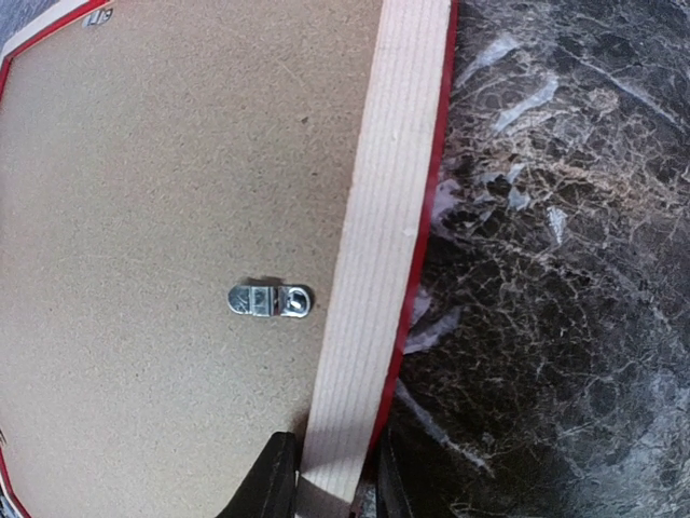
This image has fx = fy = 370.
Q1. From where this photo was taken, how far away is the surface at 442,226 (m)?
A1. Its depth is about 0.091 m.

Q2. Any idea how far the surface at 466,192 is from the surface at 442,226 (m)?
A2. That's roughly 0.011 m.

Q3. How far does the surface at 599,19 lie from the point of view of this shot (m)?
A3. That's 0.070 m.

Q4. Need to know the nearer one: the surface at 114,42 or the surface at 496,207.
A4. The surface at 496,207, I think.

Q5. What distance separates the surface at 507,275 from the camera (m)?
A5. It's 0.085 m away.

